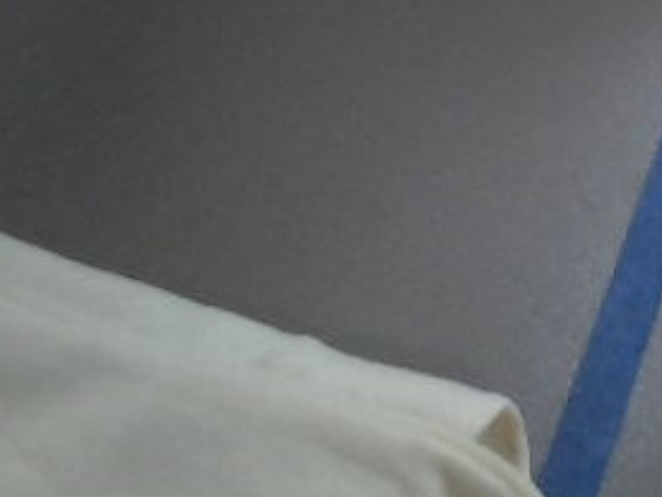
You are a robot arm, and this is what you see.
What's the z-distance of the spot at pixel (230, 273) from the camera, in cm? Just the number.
19.0
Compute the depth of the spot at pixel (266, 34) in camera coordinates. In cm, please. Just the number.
20.5
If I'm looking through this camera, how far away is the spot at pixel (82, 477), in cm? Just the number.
16.3
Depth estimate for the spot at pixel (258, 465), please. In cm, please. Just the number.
16.7
